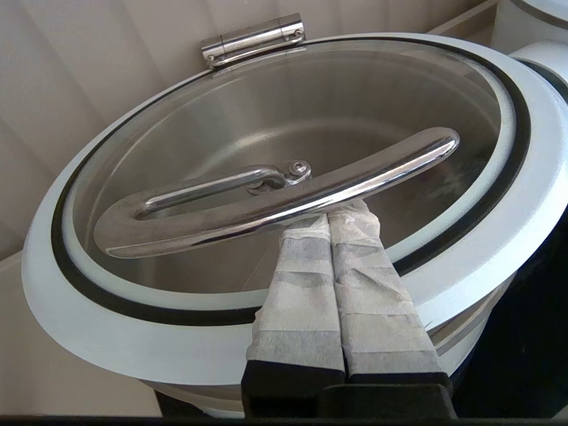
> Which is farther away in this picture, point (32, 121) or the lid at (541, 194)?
point (32, 121)
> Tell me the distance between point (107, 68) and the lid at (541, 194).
about 41 centimetres
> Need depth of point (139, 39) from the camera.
about 41 centimetres
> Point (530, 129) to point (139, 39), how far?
about 38 centimetres
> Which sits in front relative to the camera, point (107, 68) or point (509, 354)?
point (509, 354)
